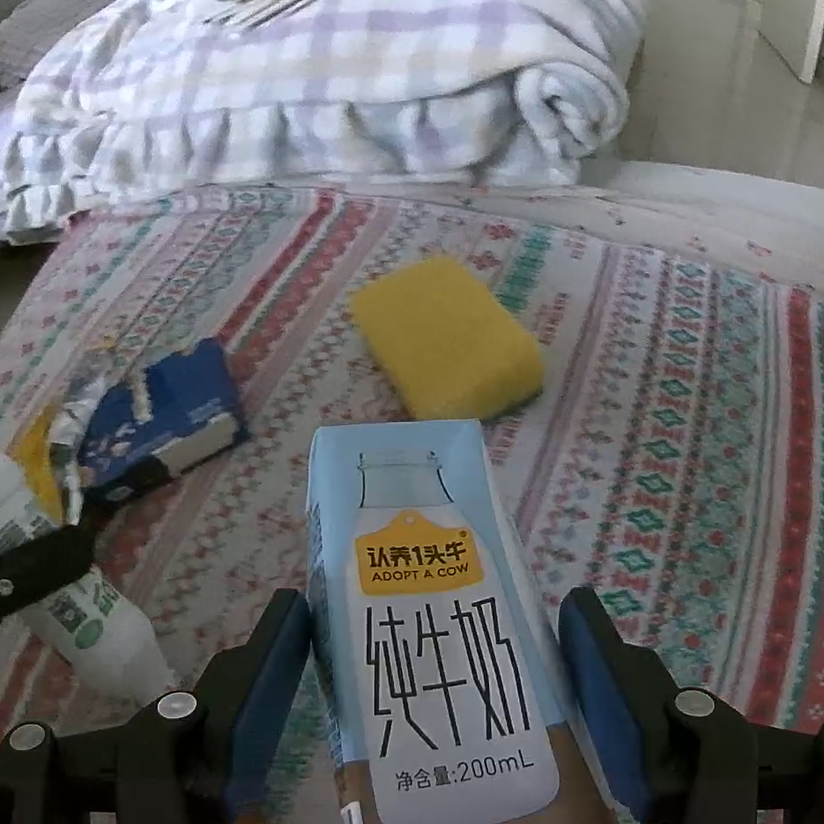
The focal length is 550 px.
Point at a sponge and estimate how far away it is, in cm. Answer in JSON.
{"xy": [442, 345], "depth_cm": 22.7}
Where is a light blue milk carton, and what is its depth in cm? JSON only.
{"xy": [434, 635], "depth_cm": 10.0}
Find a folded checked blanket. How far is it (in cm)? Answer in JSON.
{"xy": [328, 63], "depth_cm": 25.8}
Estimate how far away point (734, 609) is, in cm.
18.4
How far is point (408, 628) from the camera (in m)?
0.100
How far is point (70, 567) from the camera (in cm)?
14.7
